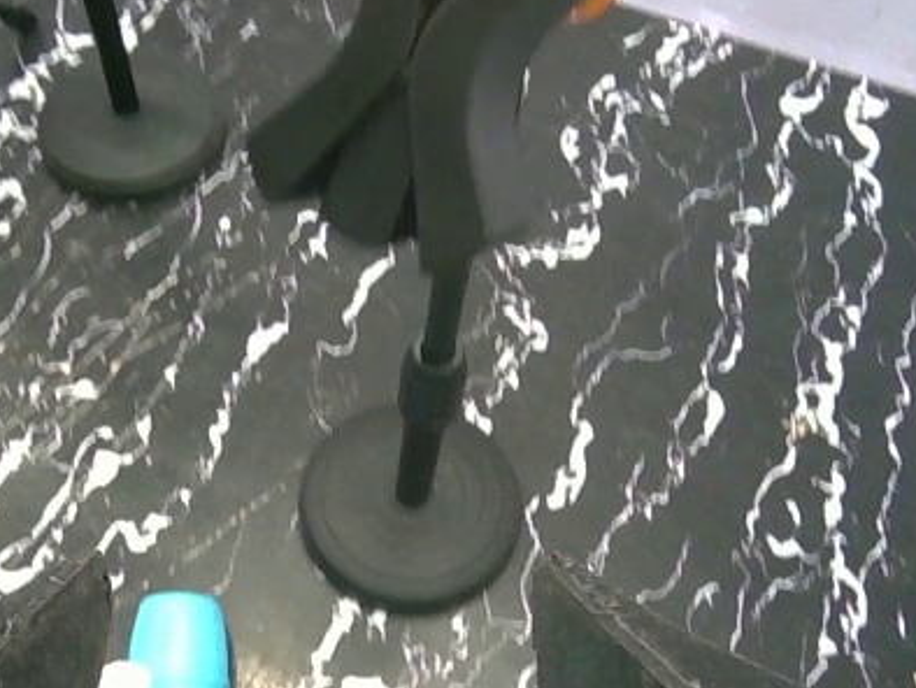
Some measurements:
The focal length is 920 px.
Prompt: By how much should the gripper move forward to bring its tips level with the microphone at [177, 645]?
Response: It's 108 millimetres.

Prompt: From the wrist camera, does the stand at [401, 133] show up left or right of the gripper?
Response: Confirmed: right.

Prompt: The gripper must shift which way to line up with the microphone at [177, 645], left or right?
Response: Left!

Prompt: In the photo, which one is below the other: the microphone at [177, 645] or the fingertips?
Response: In the photo, the microphone at [177, 645] is below the fingertips.

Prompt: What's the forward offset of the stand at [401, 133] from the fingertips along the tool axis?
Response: About 73 millimetres.

